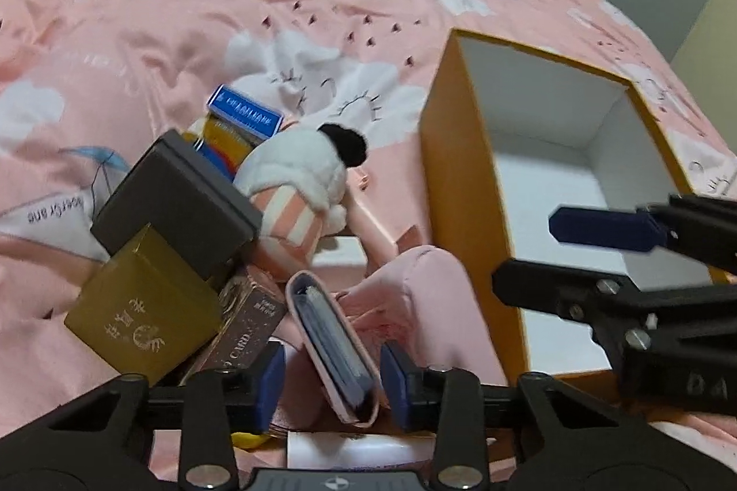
Measured along the camera's axes, the move that sends the pink pouch at pixel (363, 419) to where the orange box at pixel (523, 130) is comes to 7.4 inches to the right, 8.1 inches up and 8.9 inches forward.
The photo shows the orange box at pixel (523, 130), relative to the plush toy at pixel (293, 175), on the right.
the depth move for the orange box at pixel (523, 130) to reach the plush toy, relative to the camera, is closer
In this shot, the vertical image direction of the pink pouch with respect to the plush toy is down.
